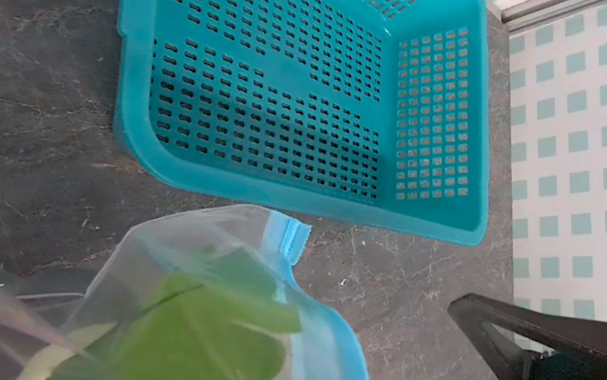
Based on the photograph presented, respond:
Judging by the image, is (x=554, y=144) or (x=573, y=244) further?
(x=554, y=144)

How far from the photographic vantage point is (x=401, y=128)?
538 mm

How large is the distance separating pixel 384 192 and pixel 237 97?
0.623ft

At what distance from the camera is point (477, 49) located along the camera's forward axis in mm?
494

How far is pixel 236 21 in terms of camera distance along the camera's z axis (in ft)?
1.40

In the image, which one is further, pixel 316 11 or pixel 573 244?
pixel 573 244

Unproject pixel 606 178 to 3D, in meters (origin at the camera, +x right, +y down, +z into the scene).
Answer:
(0.449, -0.017, 0.686)

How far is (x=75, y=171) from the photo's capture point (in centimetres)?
33.4

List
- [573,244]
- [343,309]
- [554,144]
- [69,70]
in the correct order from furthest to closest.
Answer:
[554,144] → [573,244] → [343,309] → [69,70]

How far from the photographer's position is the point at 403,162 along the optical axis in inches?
20.88

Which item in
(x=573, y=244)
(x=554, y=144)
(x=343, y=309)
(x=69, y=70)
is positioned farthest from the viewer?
(x=554, y=144)

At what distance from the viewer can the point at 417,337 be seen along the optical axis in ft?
1.79

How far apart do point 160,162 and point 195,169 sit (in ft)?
0.06

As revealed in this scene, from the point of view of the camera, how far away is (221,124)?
404 millimetres

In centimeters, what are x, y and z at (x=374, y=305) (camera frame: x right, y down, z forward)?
(7.5, 11.0, 50.4)

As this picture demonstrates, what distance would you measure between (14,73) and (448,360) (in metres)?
0.50

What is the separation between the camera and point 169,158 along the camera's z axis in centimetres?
26.0

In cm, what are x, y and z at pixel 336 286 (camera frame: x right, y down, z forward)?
(3.4, 8.5, 47.1)

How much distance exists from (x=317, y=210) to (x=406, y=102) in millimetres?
257

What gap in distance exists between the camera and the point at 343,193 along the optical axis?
0.49m

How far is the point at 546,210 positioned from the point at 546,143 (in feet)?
0.34

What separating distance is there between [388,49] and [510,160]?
362mm

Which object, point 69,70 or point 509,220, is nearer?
point 69,70
